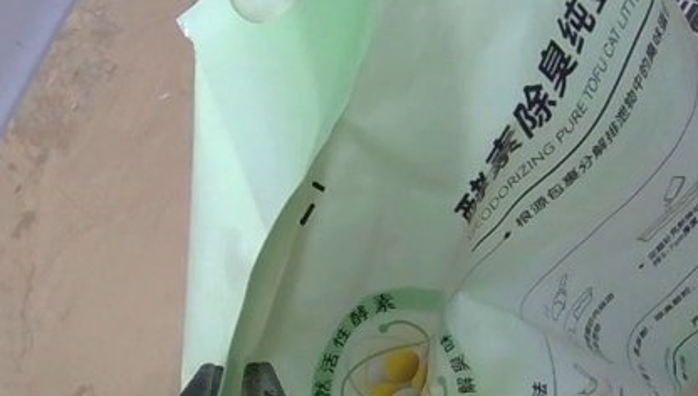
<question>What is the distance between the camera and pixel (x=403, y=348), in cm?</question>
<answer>17.2 centimetres or so.</answer>
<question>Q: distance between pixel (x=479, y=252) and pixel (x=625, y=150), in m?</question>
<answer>Roughly 0.054 metres in a straight line.</answer>
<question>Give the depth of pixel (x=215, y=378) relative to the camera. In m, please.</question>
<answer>I'd say 0.123 metres.</answer>
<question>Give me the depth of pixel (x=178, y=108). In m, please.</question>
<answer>Approximately 0.508 metres.</answer>
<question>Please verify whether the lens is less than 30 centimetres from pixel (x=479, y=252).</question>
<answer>yes</answer>
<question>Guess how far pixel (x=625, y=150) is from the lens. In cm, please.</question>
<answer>Pixel (x=625, y=150) sits about 20.4 centimetres away.</answer>
